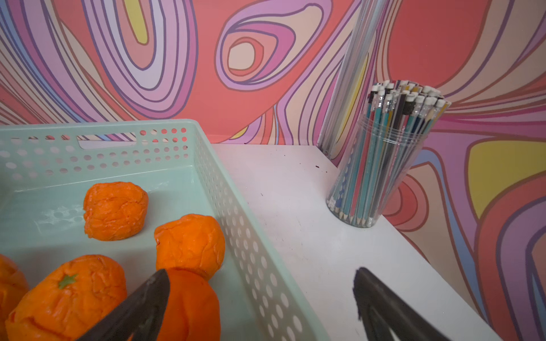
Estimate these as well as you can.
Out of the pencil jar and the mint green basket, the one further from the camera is the mint green basket.
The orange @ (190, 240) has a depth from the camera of 7.0 inches.
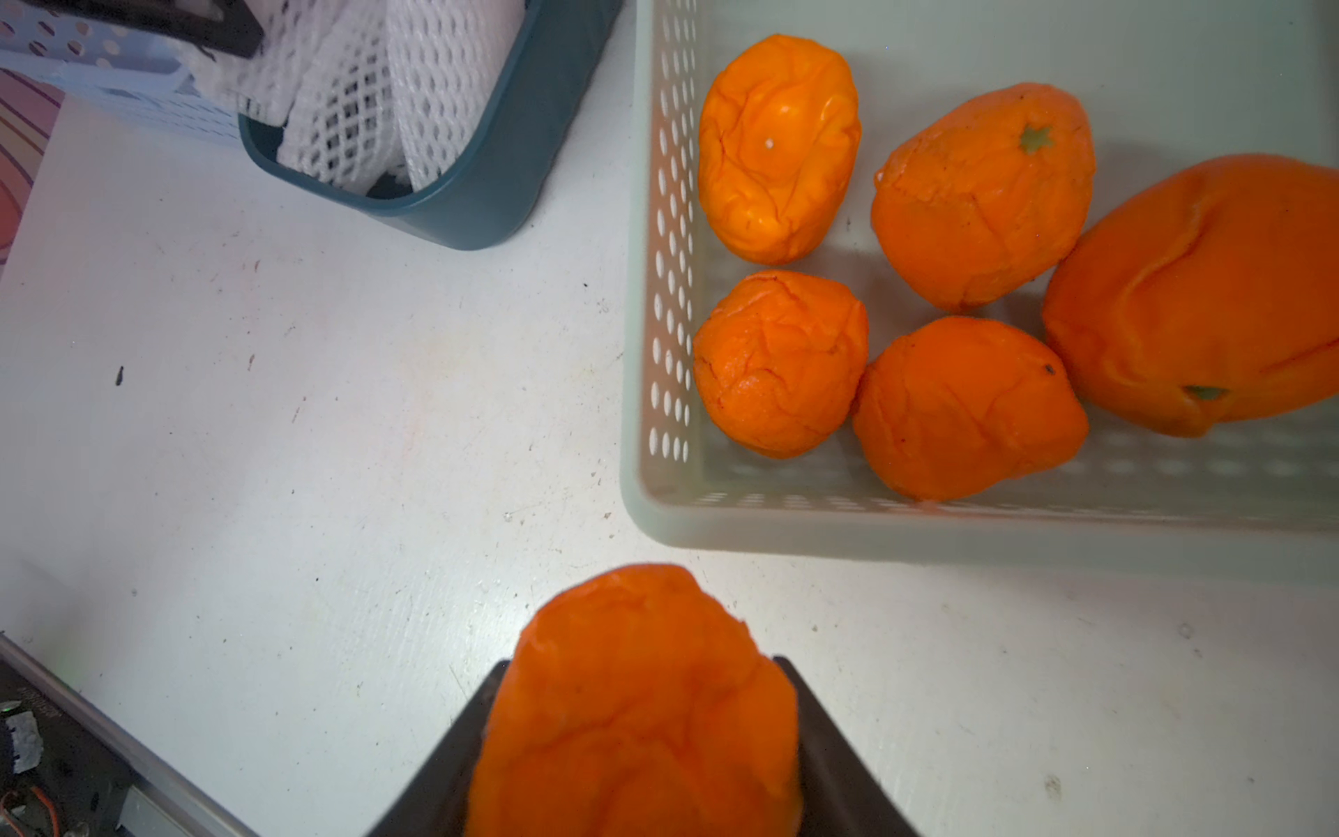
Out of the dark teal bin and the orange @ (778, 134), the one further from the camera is the dark teal bin.
